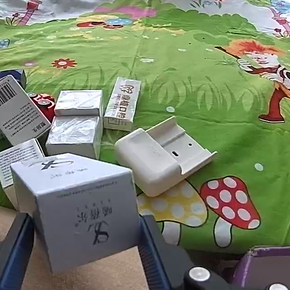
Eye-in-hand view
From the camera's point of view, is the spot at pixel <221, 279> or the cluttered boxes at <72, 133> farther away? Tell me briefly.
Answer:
The cluttered boxes at <72, 133> is farther.
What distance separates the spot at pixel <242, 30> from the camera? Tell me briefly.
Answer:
It's roughly 530 millimeters from the lens.
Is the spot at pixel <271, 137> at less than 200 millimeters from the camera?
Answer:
No
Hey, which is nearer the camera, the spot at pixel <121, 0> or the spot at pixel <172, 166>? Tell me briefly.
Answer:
Closer: the spot at pixel <172, 166>
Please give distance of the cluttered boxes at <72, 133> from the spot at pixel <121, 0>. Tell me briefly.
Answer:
Looks like 494 millimeters.
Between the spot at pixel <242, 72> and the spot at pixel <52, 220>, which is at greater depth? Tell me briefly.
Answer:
That's the spot at pixel <242, 72>.
